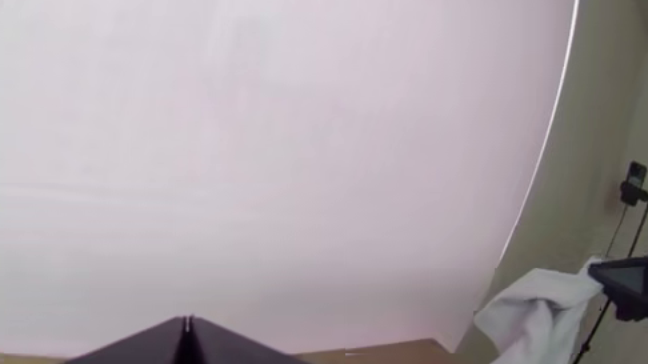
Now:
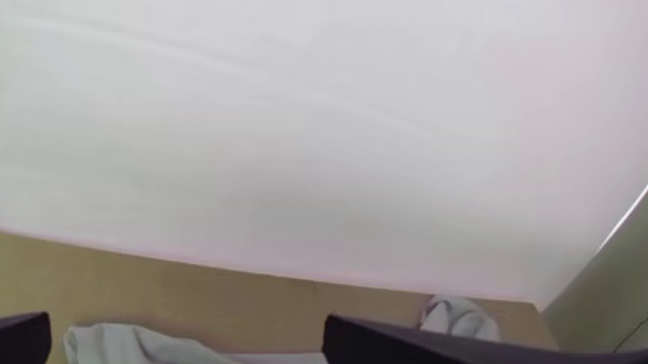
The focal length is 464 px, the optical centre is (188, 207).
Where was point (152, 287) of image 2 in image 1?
out of view
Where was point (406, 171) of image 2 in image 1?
[250, 250]
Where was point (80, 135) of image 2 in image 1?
out of view
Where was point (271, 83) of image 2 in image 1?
[114, 203]
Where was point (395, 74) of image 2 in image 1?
[212, 175]
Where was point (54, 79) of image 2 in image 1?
out of view
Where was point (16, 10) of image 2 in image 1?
out of view
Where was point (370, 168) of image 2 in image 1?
[216, 254]
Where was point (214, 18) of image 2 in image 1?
[61, 163]
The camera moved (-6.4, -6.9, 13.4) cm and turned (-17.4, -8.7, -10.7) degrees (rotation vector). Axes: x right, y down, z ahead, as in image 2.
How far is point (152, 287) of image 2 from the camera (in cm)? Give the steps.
Same point in image 1: out of view, so can't triangulate
Depth ≈ 48.2 cm
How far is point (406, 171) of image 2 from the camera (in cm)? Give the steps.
Same point in image 1: (250, 250)
Lens distortion: too large to triangulate
Depth ≈ 50.8 cm
